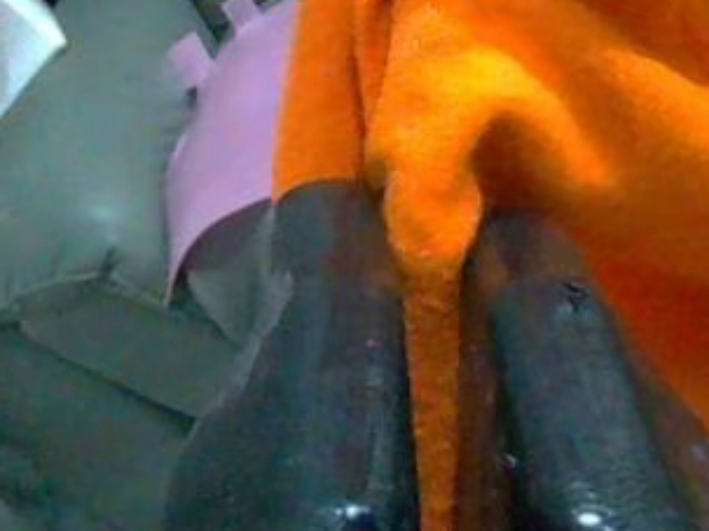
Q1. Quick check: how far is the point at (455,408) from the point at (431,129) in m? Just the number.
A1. 0.024

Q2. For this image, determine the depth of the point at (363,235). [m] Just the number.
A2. 0.077

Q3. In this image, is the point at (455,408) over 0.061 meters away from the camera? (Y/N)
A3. Y

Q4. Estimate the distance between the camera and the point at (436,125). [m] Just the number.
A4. 0.082

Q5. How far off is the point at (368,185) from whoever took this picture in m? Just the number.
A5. 0.085

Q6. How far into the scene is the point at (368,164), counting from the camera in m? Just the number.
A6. 0.086

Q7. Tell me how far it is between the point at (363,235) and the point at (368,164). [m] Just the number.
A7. 0.011

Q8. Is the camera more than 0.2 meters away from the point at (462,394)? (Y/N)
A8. N

